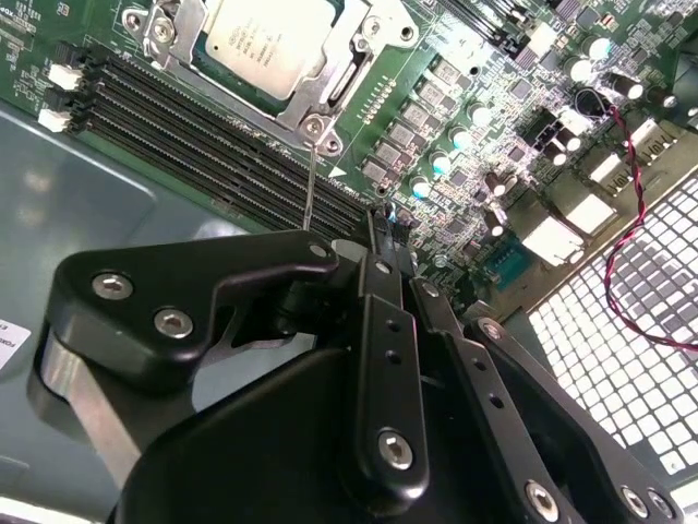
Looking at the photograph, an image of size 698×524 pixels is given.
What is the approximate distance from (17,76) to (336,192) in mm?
147

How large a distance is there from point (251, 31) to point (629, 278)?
176 millimetres

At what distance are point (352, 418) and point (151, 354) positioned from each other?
0.03 metres

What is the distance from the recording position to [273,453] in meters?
0.06

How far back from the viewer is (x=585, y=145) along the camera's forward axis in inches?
7.65

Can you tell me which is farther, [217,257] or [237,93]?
[237,93]

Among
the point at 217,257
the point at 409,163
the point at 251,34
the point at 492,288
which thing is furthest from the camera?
the point at 492,288

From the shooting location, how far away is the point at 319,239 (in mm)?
120

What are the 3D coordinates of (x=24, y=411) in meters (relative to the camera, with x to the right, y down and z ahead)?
(-0.231, 0.109, 0.305)

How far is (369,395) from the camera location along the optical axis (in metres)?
0.07

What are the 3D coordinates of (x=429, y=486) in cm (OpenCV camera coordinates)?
(1.3, 3.6, 6.9)

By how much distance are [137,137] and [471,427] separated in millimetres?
188

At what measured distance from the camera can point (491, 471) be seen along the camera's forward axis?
2.72 inches

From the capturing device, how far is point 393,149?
19.2cm

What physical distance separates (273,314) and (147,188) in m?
0.13

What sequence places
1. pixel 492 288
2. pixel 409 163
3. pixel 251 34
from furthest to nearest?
pixel 492 288 > pixel 409 163 > pixel 251 34

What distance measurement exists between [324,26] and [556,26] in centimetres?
8.7

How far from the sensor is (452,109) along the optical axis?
0.19 meters

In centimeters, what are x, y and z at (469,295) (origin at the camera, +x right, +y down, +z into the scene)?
(6.4, 1.9, 22.5)

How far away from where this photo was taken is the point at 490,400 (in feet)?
0.28

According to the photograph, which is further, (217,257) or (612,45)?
(612,45)

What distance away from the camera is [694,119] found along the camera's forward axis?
0.553 feet
